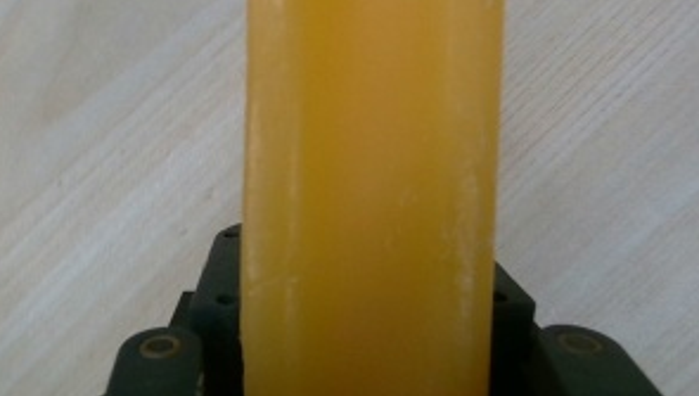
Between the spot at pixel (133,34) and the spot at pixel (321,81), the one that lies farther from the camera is the spot at pixel (133,34).
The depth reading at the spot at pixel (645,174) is 5.7 inches.
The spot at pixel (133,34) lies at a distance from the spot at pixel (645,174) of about 5.6 inches.
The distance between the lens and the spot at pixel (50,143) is 5.3 inches.
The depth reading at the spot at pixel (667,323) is 5.7 inches.
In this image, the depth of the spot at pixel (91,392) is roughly 5.3 inches.
